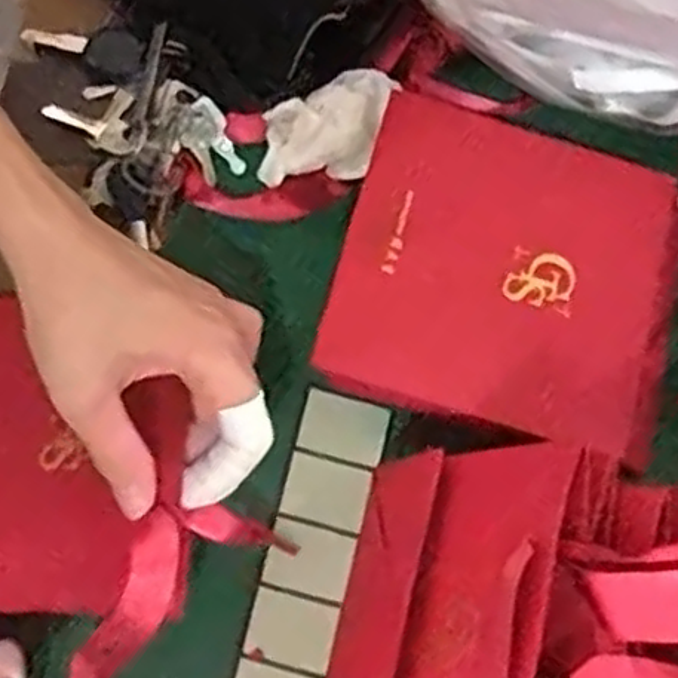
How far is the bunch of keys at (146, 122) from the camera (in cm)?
49.1
